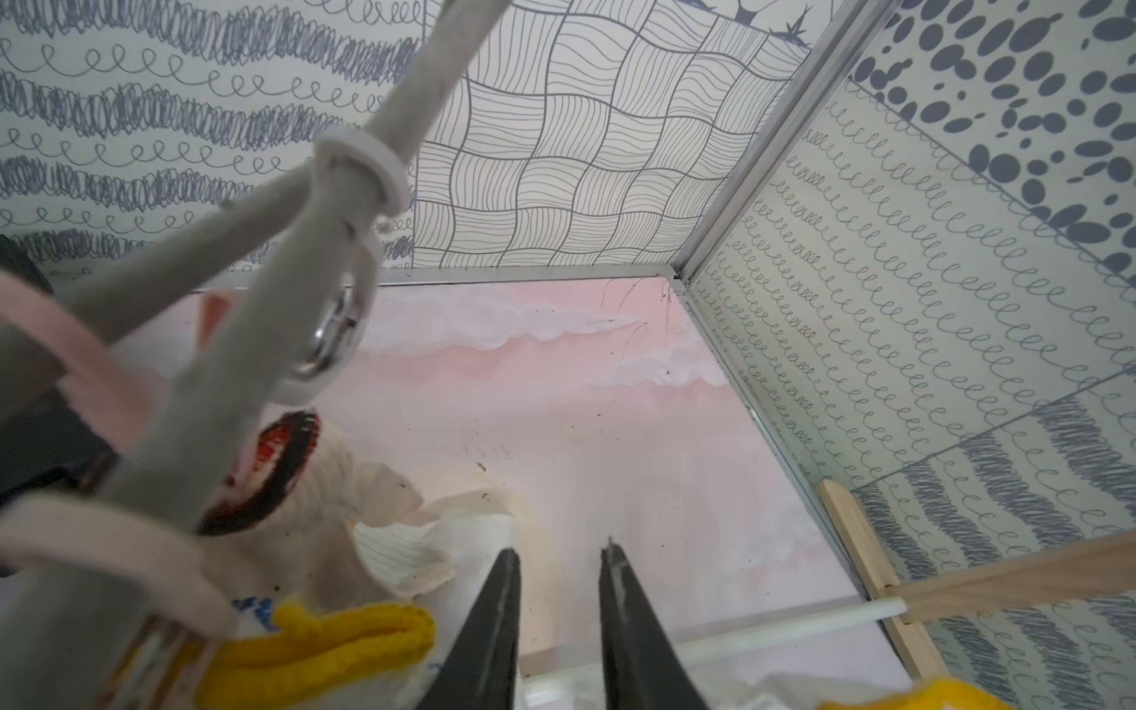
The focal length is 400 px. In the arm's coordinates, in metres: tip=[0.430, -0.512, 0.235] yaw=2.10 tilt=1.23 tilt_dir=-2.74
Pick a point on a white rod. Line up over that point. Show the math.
White rod: pixel (738, 634)
Spot straight below the gripper: (446, 667)
Offset right in the picture ≈ 0.219 m
Offset up in the picture ≈ 0.025 m
Picture right, in the arm's axes = (cos(yaw), sin(yaw)) = (cos(2.10), sin(2.10)) = (-0.505, 0.863)
Picture up, in the arm's axes = (-sin(yaw), cos(yaw)) = (-0.863, -0.505)
Move = offset right · picture right + offset up · picture up = 0.219 · (-0.505, 0.863) + 0.025 · (-0.863, -0.505) = (-0.132, 0.176) m
New position = tip + move = (0.430, -0.512) + (-0.132, 0.176) = (0.298, -0.336) m
Length of the move = √((-0.132)² + 0.176²) = 0.220 m
Lined up already (within 0.02 m)? 0.220 ≥ 0.02, so no
